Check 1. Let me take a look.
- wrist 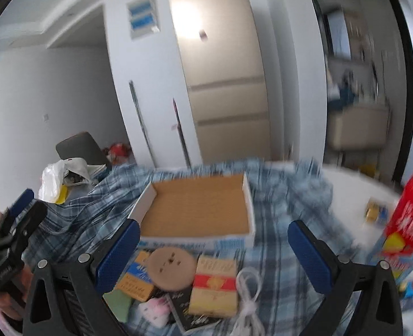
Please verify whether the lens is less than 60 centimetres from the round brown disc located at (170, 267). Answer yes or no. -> yes
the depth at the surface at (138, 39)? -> 132.3 centimetres
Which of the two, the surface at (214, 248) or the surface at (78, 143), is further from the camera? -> the surface at (78, 143)
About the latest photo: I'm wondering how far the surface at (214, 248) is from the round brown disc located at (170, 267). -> 7.9 centimetres
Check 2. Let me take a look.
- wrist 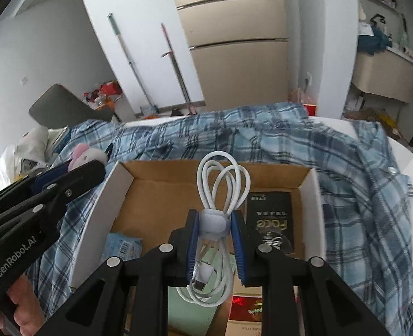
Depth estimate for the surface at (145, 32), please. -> 105.3 centimetres
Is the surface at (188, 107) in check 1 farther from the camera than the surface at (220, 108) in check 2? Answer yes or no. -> yes
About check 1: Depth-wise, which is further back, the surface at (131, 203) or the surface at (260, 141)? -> the surface at (260, 141)
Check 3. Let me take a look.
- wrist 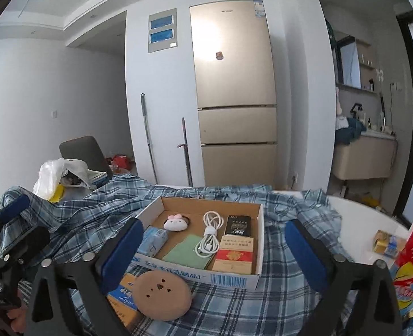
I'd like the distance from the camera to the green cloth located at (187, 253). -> 27.3 centimetres
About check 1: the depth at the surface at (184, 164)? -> 195.2 centimetres
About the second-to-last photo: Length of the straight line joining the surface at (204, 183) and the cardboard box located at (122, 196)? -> 14.7 centimetres
